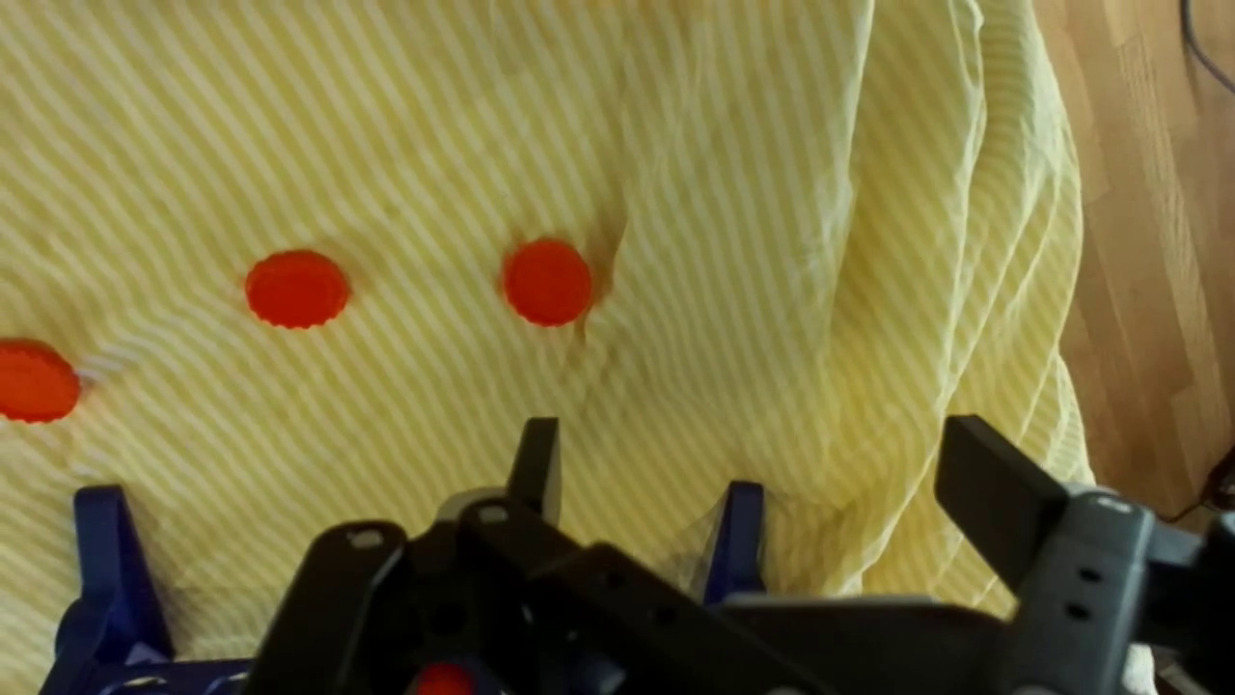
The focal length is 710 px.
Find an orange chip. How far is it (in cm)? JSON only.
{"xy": [546, 281], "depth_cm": 24.9}
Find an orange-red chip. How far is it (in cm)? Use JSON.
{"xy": [41, 387], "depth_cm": 24.0}
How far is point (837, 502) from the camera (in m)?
0.288
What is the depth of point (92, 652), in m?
0.258
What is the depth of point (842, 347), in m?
0.254
